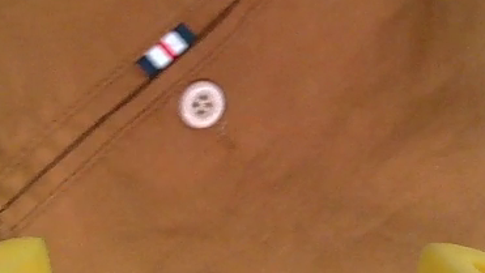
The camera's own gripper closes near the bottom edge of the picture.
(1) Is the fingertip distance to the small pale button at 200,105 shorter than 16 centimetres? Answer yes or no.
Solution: yes
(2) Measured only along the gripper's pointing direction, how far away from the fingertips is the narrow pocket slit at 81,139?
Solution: 5.7 centimetres or so.
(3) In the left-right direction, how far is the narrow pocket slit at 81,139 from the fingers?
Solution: Roughly 4.4 centimetres left for the narrow pocket slit at 81,139.
